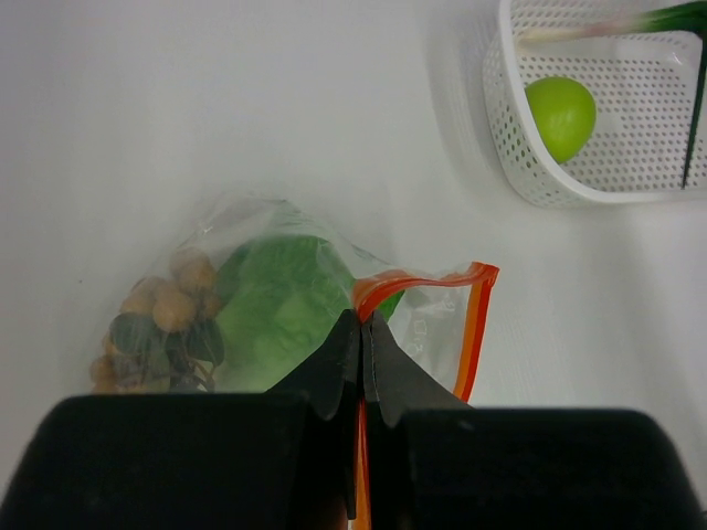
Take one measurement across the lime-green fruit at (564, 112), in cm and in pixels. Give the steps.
True size ≈ 7.1 cm
Endpoints: (551, 77), (579, 150)
Apparent size = √((579 − 551)² + (150 − 77)²) = 78 px
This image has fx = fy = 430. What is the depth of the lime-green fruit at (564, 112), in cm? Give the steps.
Depth = focal length × true size / apparent size = 430 × 7.1 / 78 = 39.1 cm
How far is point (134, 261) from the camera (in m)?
0.34
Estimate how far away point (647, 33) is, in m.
0.50
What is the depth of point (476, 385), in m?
0.39
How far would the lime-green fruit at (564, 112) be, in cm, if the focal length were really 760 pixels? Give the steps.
Depth = focal length × true size / apparent size = 760 × 7.1 / 78 = 69.2 cm
